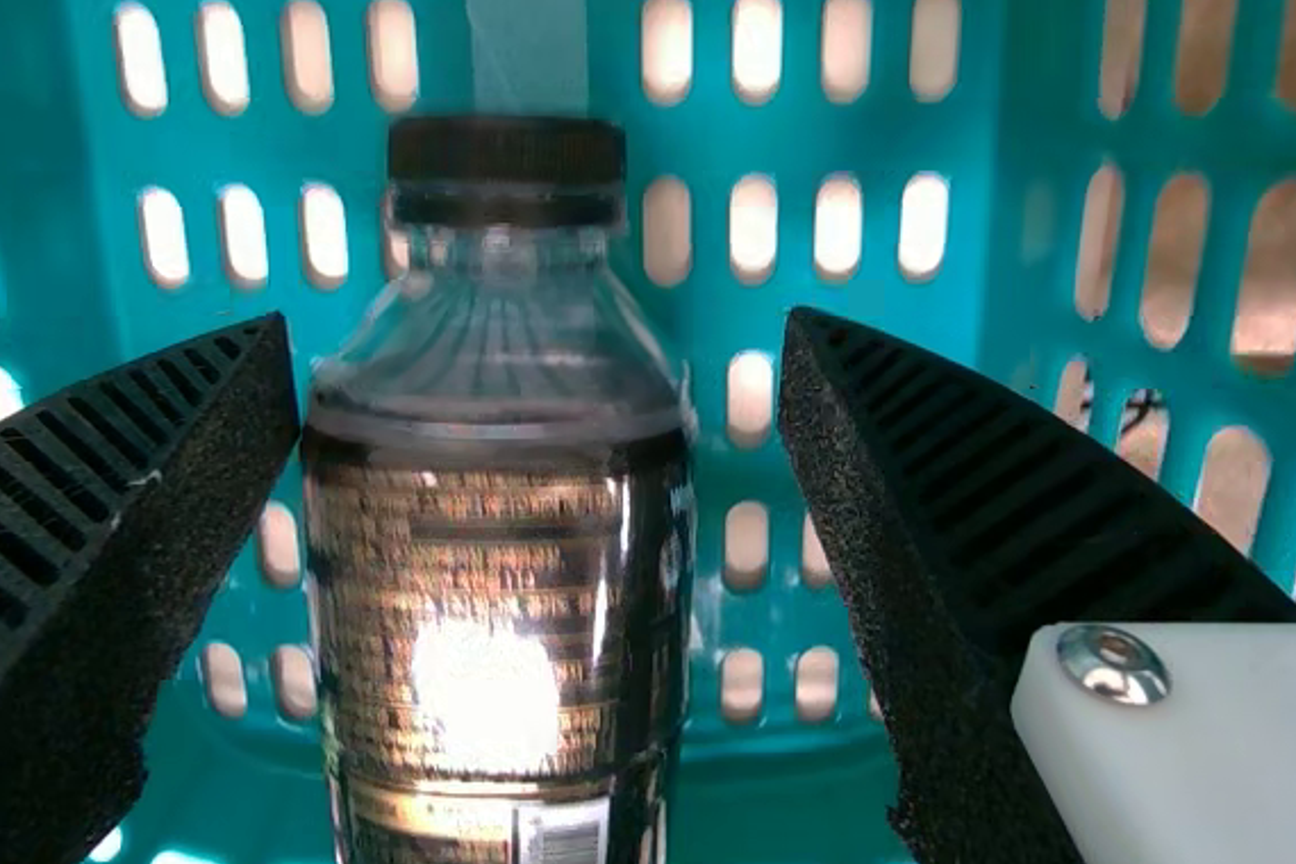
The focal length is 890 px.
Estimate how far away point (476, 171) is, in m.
0.134
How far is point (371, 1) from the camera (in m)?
0.180
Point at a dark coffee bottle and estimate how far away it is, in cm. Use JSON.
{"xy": [480, 603], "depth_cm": 13.2}
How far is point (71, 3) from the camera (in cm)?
18.0
